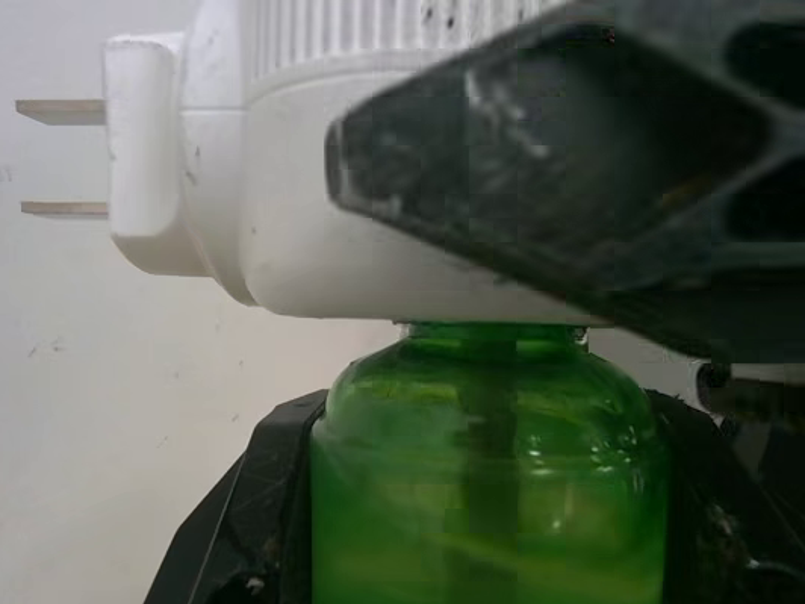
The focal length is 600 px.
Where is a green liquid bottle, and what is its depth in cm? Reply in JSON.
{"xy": [487, 560], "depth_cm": 6.1}
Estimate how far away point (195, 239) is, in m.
0.061
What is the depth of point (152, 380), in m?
0.258
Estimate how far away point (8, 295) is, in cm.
18.3
